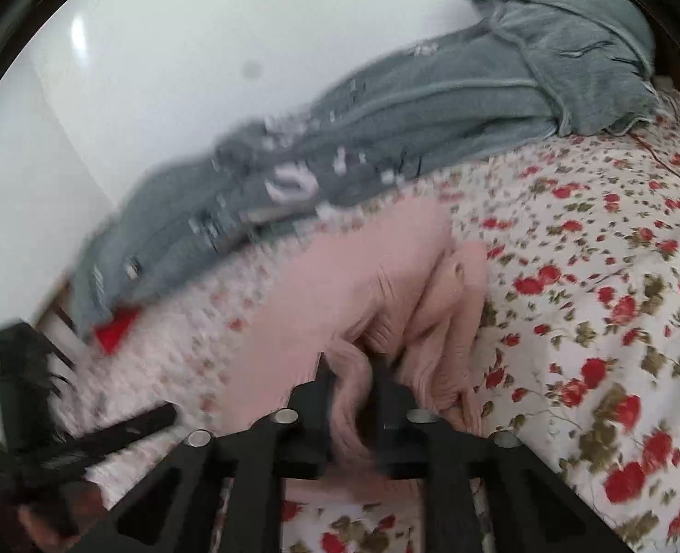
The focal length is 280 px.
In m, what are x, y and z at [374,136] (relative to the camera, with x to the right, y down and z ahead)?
(0.051, -0.218, 0.401)

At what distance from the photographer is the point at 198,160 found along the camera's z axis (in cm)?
61.8

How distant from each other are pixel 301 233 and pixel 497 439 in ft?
1.549

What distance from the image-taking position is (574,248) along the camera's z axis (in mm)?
174

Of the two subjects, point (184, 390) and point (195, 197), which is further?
point (195, 197)

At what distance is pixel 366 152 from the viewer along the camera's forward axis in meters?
0.418

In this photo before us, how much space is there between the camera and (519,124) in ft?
1.085

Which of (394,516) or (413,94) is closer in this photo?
(394,516)

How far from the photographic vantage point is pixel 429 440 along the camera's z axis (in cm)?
6.7

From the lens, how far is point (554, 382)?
0.115 metres

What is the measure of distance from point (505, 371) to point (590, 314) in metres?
0.069

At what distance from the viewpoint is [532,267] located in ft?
0.612

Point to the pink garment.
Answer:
(356, 275)

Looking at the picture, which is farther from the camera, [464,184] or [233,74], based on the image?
[233,74]

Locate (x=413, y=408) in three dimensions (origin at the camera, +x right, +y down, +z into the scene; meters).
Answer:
(0.023, 0.042, 0.083)

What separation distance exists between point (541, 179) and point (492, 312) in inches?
8.61

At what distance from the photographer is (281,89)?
656 mm

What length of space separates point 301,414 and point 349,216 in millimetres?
396
